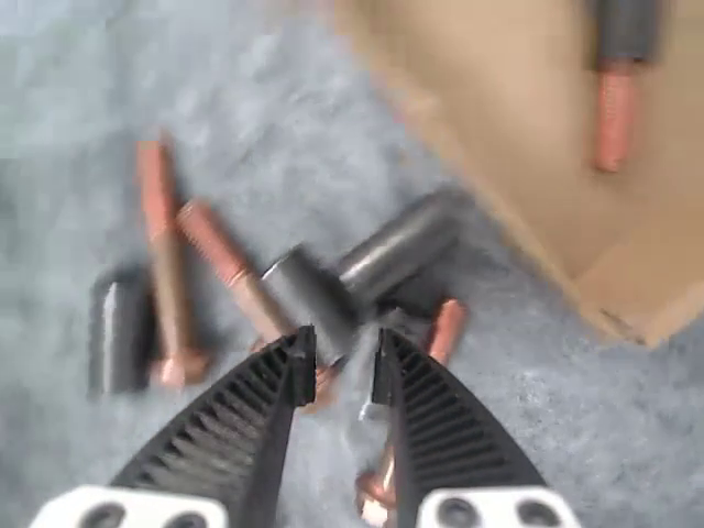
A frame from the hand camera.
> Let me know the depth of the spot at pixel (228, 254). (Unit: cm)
approx. 15.5cm
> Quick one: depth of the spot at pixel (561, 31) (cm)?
approx. 14.9cm
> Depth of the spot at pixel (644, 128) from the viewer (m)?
approx. 0.152m
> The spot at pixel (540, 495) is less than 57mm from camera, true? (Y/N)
N
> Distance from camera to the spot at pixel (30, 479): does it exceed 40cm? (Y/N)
N
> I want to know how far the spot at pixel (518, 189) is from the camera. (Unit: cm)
approx. 15.4cm
